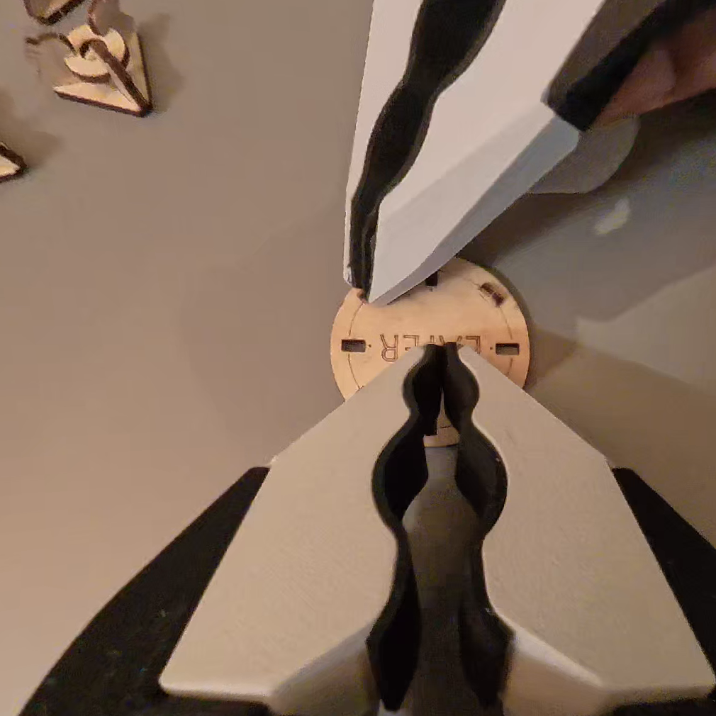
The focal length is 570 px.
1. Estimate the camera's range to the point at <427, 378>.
5.0 inches
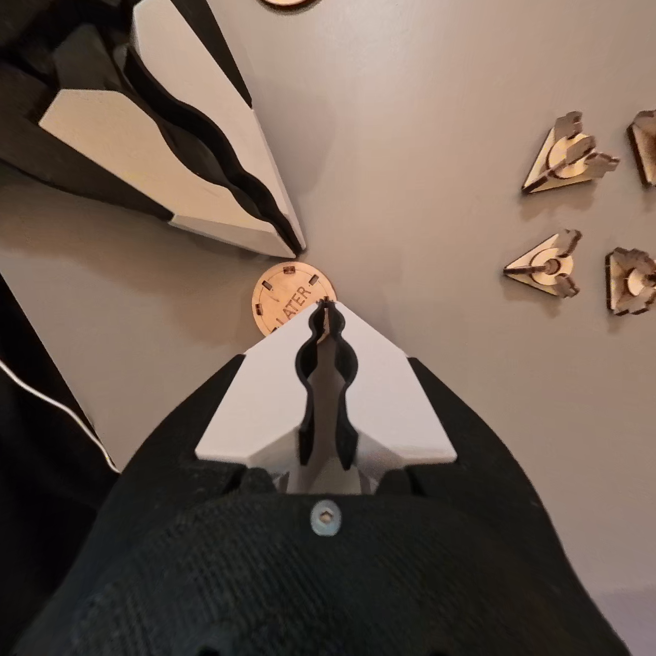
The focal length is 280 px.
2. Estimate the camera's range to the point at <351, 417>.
2.9 inches
